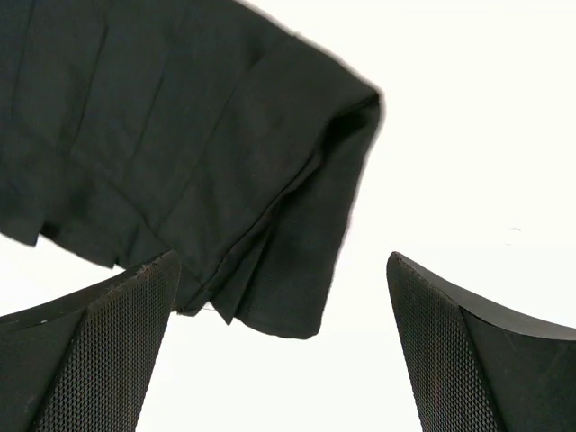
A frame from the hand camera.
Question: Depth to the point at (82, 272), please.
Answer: 270 millimeters.

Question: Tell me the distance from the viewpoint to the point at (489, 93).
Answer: 202 millimeters.

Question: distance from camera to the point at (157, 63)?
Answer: 207 millimeters.

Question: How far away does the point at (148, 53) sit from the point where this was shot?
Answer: 207 millimeters.

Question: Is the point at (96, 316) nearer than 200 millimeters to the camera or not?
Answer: Yes.

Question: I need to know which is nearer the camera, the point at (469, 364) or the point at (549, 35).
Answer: The point at (469, 364).

